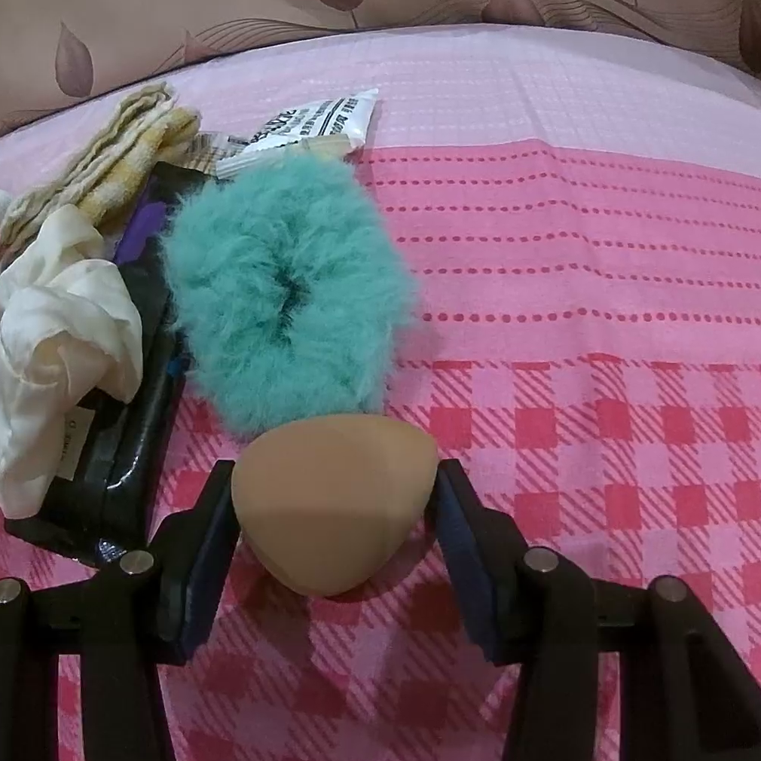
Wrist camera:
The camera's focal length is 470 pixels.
Jaw opening for the tan teardrop sponge at (332, 506)? Round it. Answer: Roughly 5 cm
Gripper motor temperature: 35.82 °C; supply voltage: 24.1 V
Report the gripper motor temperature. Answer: The gripper motor temperature is 35.82 °C.
Can you estimate how far the white printed packet at (317, 125) is from the cream cloth at (61, 346)? Round it. Answer: Roughly 17 cm
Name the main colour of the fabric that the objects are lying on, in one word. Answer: Pink
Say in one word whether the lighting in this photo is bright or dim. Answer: Dim
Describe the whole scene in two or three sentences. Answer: A two-fingered black gripper holds a smooth tan sponge-like object above a pink and red patterned fabric. Behind it lies a fluffy teal ring, with a shiny black package, a crumpled cream fabric item, a yellowish textile and a white printed packet to the left and rear. A brown fabric with a leaf pattern runs along the top of the view.
